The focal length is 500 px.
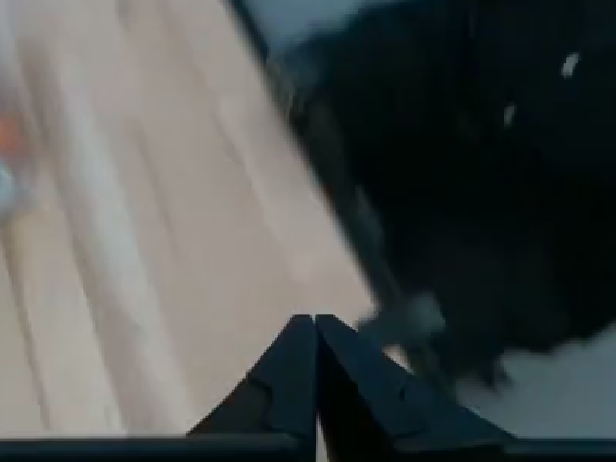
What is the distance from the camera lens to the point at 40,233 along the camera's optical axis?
1.125 ft

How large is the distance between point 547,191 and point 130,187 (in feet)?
1.61

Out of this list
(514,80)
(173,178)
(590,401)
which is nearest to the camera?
(173,178)

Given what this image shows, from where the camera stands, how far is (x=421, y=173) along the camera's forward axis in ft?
2.19

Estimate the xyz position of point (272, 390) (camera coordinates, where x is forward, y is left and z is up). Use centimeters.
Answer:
(6.9, 0.5, -2.3)

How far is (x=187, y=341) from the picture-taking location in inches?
12.83

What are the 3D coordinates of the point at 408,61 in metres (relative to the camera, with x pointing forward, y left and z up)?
(0.681, -0.133, 0.225)

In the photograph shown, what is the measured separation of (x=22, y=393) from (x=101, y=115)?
216mm

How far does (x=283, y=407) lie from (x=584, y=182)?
61.3cm

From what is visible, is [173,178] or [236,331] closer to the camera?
[236,331]

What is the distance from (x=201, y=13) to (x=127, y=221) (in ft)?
0.67

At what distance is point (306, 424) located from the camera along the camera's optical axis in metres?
0.06

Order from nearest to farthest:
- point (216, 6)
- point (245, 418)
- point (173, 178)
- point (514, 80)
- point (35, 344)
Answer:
point (245, 418) → point (35, 344) → point (173, 178) → point (216, 6) → point (514, 80)

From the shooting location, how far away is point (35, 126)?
0.38m

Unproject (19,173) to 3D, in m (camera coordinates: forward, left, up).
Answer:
(0.359, 0.221, 0.044)

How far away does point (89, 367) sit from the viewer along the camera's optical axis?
0.31 metres

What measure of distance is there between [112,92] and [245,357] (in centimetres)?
24.0

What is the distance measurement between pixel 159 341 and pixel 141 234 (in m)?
0.08

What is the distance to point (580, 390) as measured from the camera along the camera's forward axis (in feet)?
3.25

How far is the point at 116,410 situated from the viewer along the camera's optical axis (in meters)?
0.30

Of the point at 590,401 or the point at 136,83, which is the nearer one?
the point at 136,83

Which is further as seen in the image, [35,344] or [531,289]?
[531,289]

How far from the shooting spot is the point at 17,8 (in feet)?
1.37
